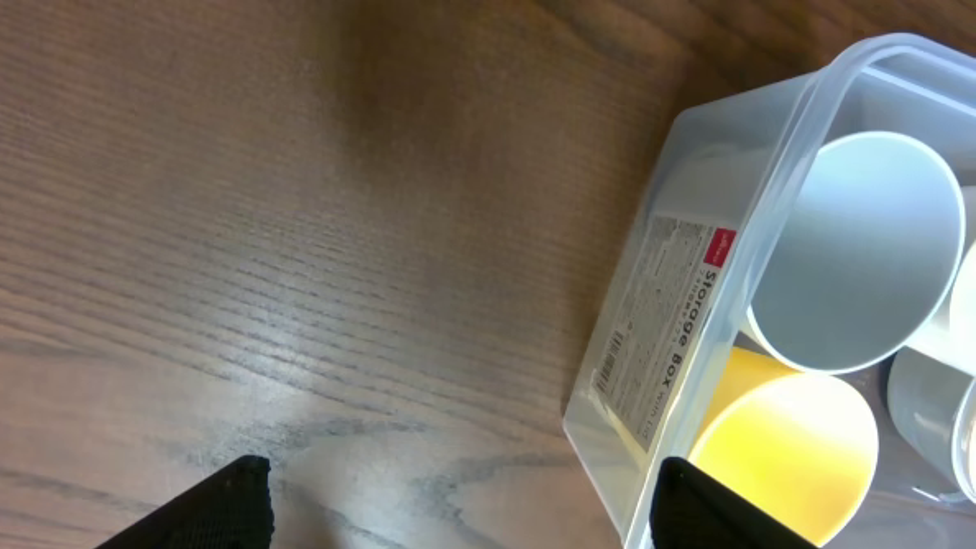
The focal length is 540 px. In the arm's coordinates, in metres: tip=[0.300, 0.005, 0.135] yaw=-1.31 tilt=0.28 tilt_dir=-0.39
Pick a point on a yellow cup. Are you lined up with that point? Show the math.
Yellow cup: at (787, 434)
Where the gripper would land: (395, 296)
Offset right in the picture ≈ 0.144 m
Offset up in the picture ≈ -0.042 m
Picture right, in the arm's axes = (cos(yaw), sin(yaw)) = (cos(-1.31), sin(-1.31)) = (0.258, -0.966)
Picture up, in the arm's axes = (-sin(yaw), cos(yaw)) = (0.966, 0.258)
Move = offset right · picture right + offset up · picture up = 0.144 · (0.258, -0.966) + (-0.042) · (0.966, 0.258) = (-0.003, -0.150) m
Target = tip + move = (0.300, 0.005) + (-0.003, -0.150) = (0.297, -0.145) m
Length of the move = √((-0.003)² + (-0.150)²) = 0.150 m
Lined up (within 0.02 m)? 0.150 ≥ 0.02, so no
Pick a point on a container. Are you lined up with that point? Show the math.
Container: at (897, 84)
Where the gripper would land: (395, 296)
Offset right in the picture ≈ 0.144 m
Offset up in the picture ≈ 0.083 m
Picture right, in the arm's axes = (cos(yaw), sin(yaw)) = (cos(-1.31), sin(-1.31)) = (0.258, -0.966)
Picture up, in the arm's axes = (-sin(yaw), cos(yaw)) = (0.966, 0.258)
Move = offset right · picture right + offset up · picture up = 0.144 · (0.258, -0.966) + 0.083 · (0.966, 0.258) = (0.117, -0.118) m
Target = tip + move = (0.300, 0.005) + (0.117, -0.118) = (0.417, -0.113) m
Length of the move = √(0.117² + (-0.118)²) = 0.166 m
Lined up (within 0.02 m)? 0.166 ≥ 0.02, so no
